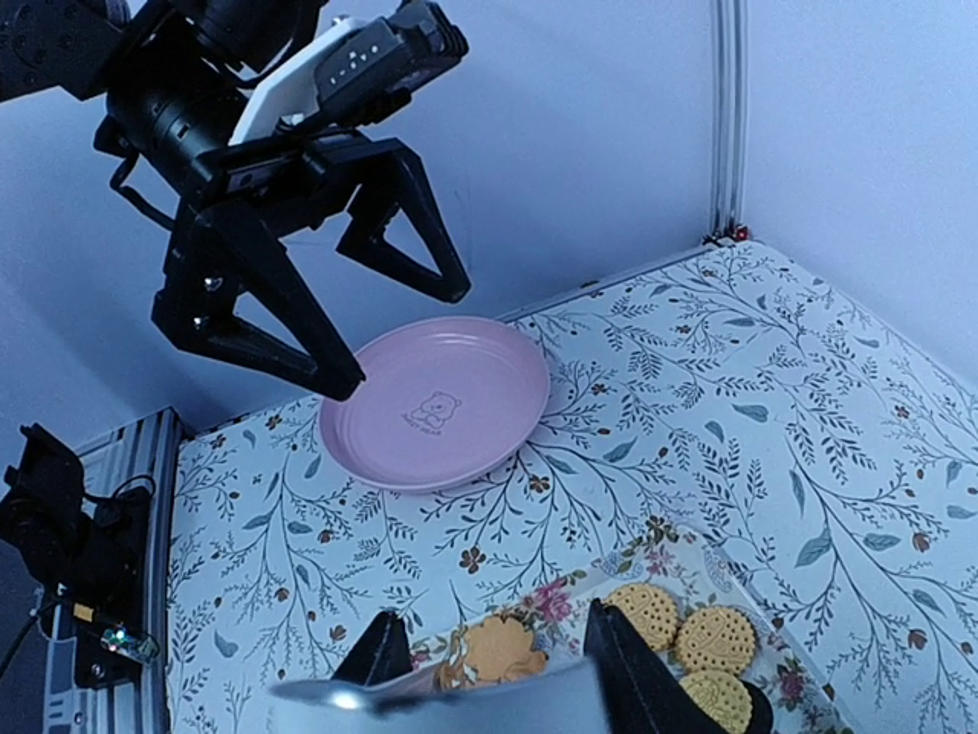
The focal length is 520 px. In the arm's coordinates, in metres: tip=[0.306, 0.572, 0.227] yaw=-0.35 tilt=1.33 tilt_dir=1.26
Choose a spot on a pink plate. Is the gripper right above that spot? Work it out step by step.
Pink plate: pixel (453, 396)
Spot straight below the gripper: below the image
Offset right in the image ≈ -0.068 m
Offset up in the image ≈ 0.290 m
Image right, in the arm's axes = (cos(yaw), sin(yaw)) = (cos(-0.35), sin(-0.35)) = (0.939, -0.343)
Image up, in the arm's axes = (-sin(yaw), cos(yaw)) = (0.343, 0.939)
Move = offset right × image right + offset up × image up = -0.068 × (0.939, -0.343) + 0.290 × (0.343, 0.939) = (0.036, 0.296) m
Target = tip + move = (0.306, 0.572) + (0.036, 0.296) = (0.342, 0.868) m
Distance to move = √(0.036² + 0.296²) = 0.298 m
Lined up (within 0.02 m)? 0.298 ≥ 0.02, so no
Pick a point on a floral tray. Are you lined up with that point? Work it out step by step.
Floral tray: pixel (670, 558)
Spot straight below the gripper: below the image
Offset right in the image ≈ 0.080 m
Offset up in the image ≈ 0.117 m
Image right, in the arm's axes = (cos(yaw), sin(yaw)) = (cos(-0.35), sin(-0.35)) = (0.939, -0.343)
Image up, in the arm's axes = (-sin(yaw), cos(yaw)) = (0.343, 0.939)
Move = offset right × image right + offset up × image up = 0.080 × (0.939, -0.343) + 0.117 × (0.343, 0.939) = (0.115, 0.082) m
Target = tip + move = (0.306, 0.572) + (0.115, 0.082) = (0.421, 0.654) m
Distance to move = √(0.115² + 0.082²) = 0.141 m
Lined up (within 0.02 m)? 0.141 ≥ 0.02, so no
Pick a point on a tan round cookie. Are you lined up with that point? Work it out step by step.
Tan round cookie: pixel (714, 641)
Spot straight below the gripper: below the image
Offset right in the image ≈ 0.092 m
Offset up in the image ≈ 0.053 m
Image right, in the arm's axes = (cos(yaw), sin(yaw)) = (cos(-0.35), sin(-0.35)) = (0.939, -0.343)
Image up, in the arm's axes = (-sin(yaw), cos(yaw)) = (0.343, 0.939)
Move = offset right × image right + offset up × image up = 0.092 × (0.939, -0.343) + 0.053 × (0.343, 0.939) = (0.105, 0.018) m
Target = tip + move = (0.306, 0.572) + (0.105, 0.018) = (0.411, 0.590) m
Distance to move = √(0.105² + 0.018²) = 0.107 m
Lined up (within 0.02 m)? 0.107 ≥ 0.02, so no
